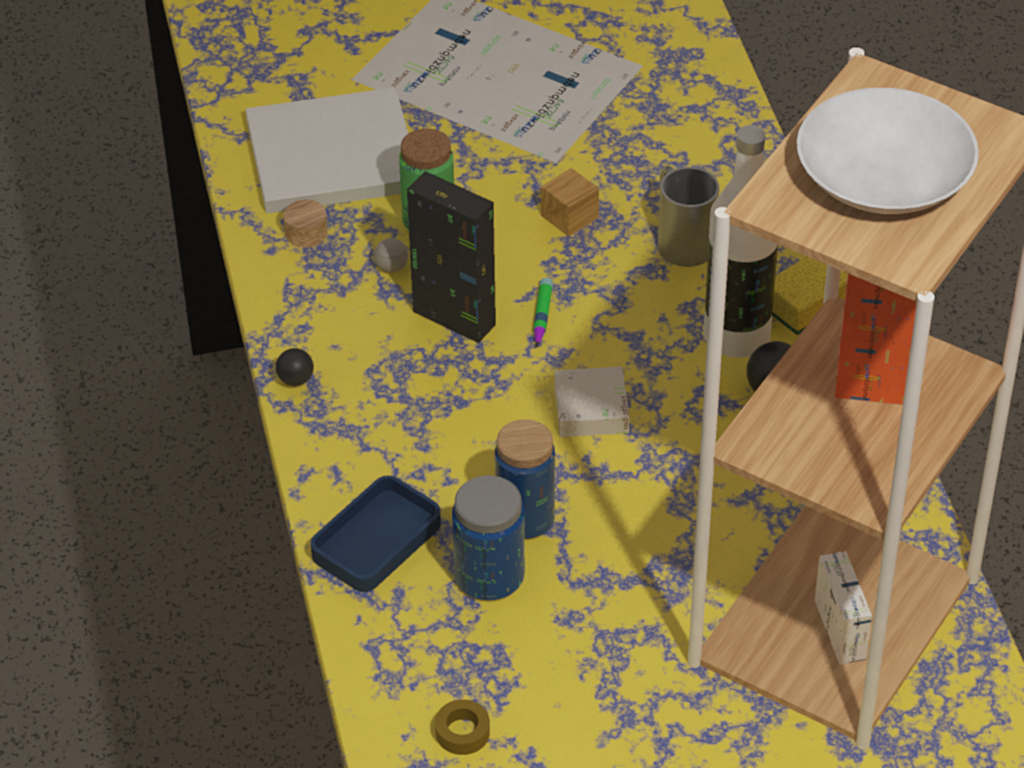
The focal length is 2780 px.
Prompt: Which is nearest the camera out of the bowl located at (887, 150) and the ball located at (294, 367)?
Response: bowl

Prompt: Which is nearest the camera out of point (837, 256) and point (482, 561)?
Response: point (837, 256)

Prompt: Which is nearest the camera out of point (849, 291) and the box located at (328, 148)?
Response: point (849, 291)

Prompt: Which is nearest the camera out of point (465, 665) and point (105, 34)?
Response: point (465, 665)

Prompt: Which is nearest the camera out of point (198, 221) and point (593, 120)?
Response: point (593, 120)

